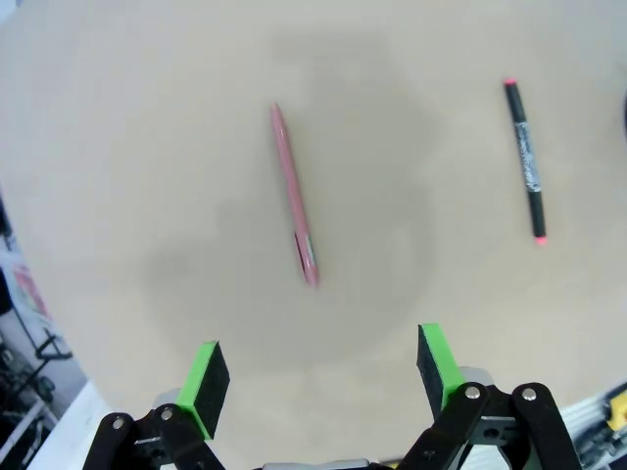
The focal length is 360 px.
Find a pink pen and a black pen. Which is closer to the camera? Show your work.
Pink pen: pixel (301, 232), depth ~ 27.0 cm
Black pen: pixel (521, 126), depth ~ 22.7 cm
Depths: 22.7 < 27.0
Closer: black pen
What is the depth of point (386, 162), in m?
0.252
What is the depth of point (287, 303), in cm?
29.9
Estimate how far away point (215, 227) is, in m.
0.279
